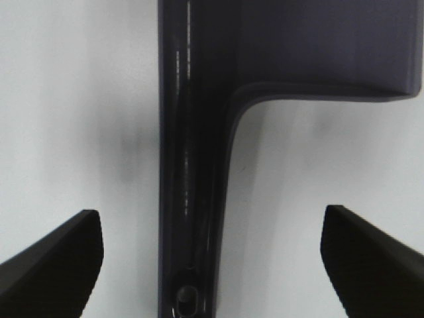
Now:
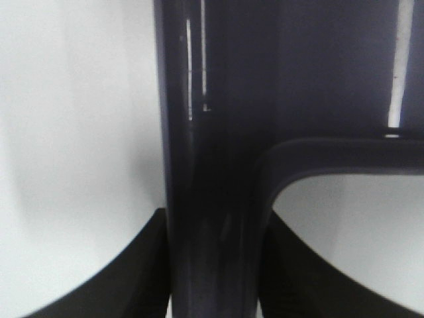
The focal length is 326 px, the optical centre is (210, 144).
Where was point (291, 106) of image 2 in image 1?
[233, 34]
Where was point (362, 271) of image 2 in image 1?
[270, 182]
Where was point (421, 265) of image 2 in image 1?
[313, 181]
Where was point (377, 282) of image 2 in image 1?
[281, 193]
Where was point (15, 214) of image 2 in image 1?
out of view
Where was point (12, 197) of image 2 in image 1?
out of view
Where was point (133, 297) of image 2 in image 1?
on the gripper
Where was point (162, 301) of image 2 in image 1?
on the gripper
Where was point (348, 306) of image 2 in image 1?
on the gripper
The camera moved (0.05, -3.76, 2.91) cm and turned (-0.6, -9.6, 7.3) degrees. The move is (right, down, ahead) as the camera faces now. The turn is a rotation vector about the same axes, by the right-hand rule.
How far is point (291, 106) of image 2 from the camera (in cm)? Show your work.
Same point in image 1: (233, 34)
Lens distortion: small
With the camera's turn undone = (233, 34) rotated by (0.6, 9.6, -7.3) degrees = (274, 22)
Disparity in y = 22 - 106 = -84 px
Pixels from centre = 22 - 144 = -122 px
Depth = (focal length × move down - pixels from centre × move ahead) / disparity = (326 × (-3.76) - (-122) × 2.91) / (-84) = (-1225.76 - (-355.02)) / (-84) = -870.74 / (-84) = 10.4 cm
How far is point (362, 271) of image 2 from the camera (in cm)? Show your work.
Same point in image 1: (270, 182)
Lens distortion: small
With the camera's turn undone = (270, 182) rotated by (0.6, 9.6, -7.3) degrees = (333, 168)
Disparity in y = 168 - 271 = -103 px
Pixels from centre = 168 - 144 = 24 px
Depth = (focal length × move down - pixels from centre × move ahead) / disparity = (326 × (-3.76) - 24 × 2.91) / (-103) = (-1225.76 - 69.84) / (-103) = -1295.6 / (-103) = 12.6 cm
